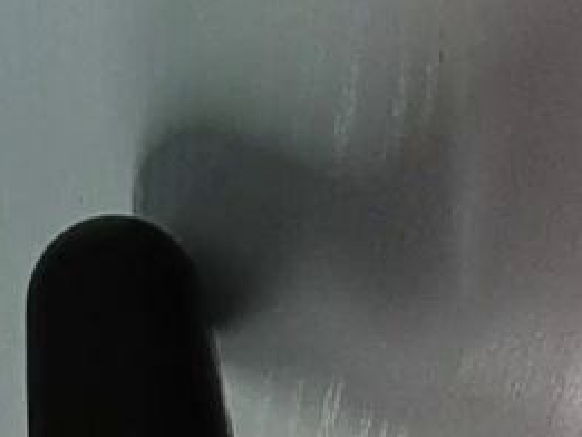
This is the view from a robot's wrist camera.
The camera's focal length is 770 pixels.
The straight-line distance between the black pebble-like case at (134, 424) and the spot at pixel (195, 47) is 54 mm.
The distance from the camera to the spot at pixel (27, 105) comes out to 133 mm.
The segment joining the spot at pixel (398, 204) and the spot at pixel (27, 105) has a length of 74 mm.
For the spot at pixel (195, 47) versus the black pebble-like case at (134, 424), the deeper object is the spot at pixel (195, 47).
The estimated distance from the spot at pixel (246, 319) to the spot at pixel (308, 181) is 28 mm.
